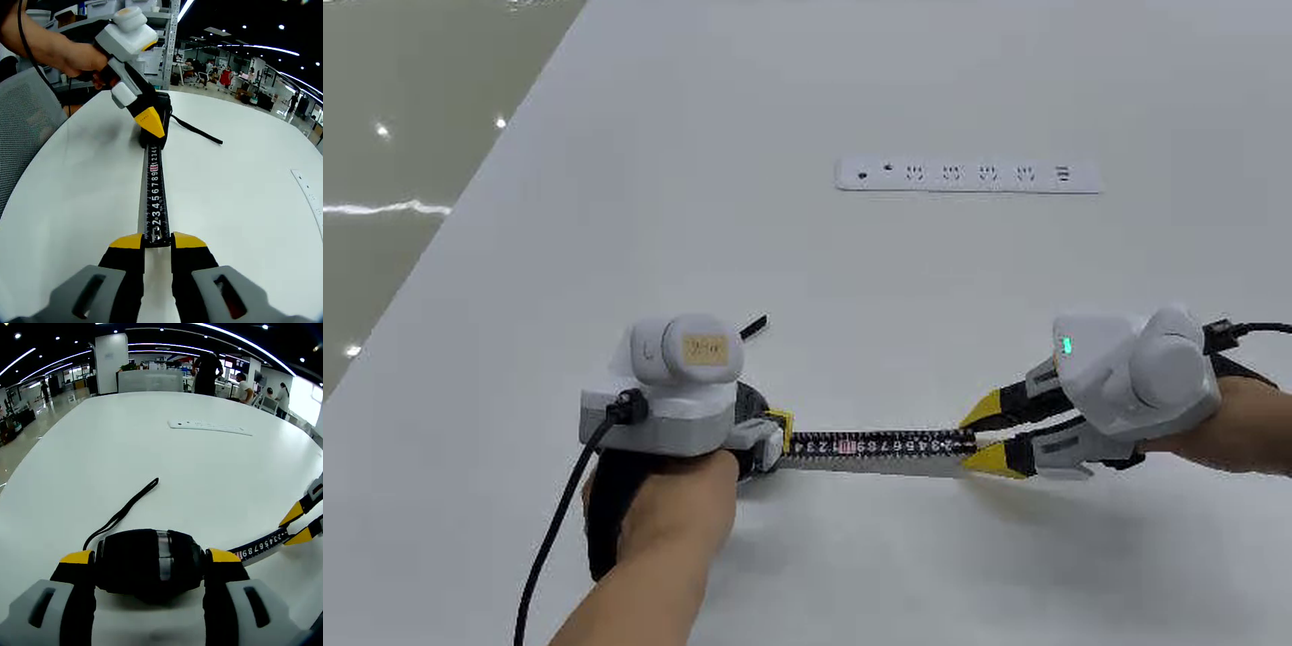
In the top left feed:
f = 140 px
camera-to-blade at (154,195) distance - 15.7 cm
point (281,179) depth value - 22.5 cm
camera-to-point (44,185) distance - 16.2 cm
